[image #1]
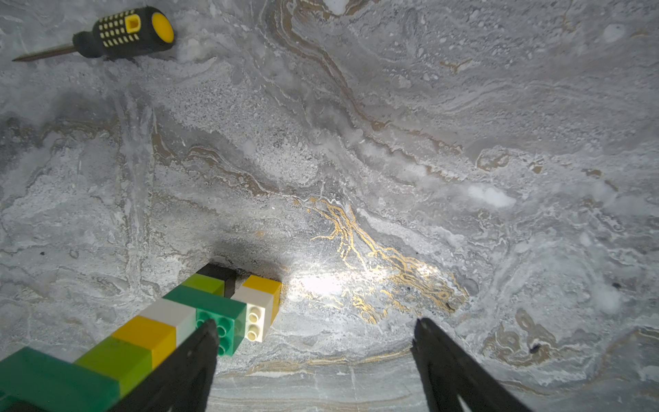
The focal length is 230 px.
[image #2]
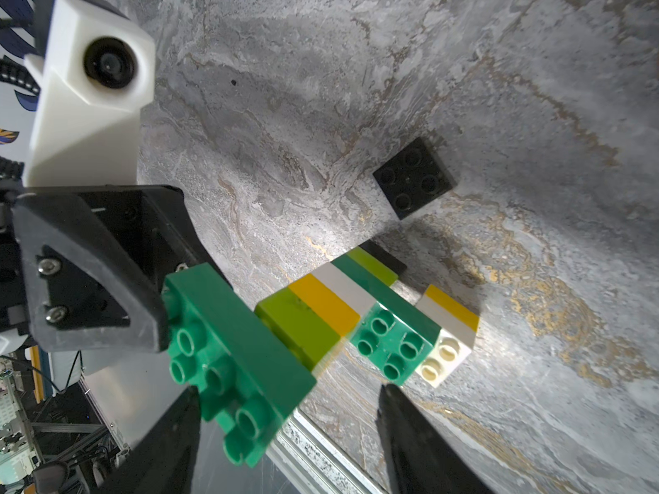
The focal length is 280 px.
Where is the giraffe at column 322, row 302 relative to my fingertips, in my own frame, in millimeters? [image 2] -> Right by 12 millimetres, up by 10 millimetres, forward by 38 millimetres
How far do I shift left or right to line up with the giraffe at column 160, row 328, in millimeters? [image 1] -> Left by 108 millimetres
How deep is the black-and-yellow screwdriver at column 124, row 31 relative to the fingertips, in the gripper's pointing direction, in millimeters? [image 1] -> 152 millimetres
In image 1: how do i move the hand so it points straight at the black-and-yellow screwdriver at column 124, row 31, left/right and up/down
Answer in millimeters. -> Left by 154 millimetres, up by 118 millimetres
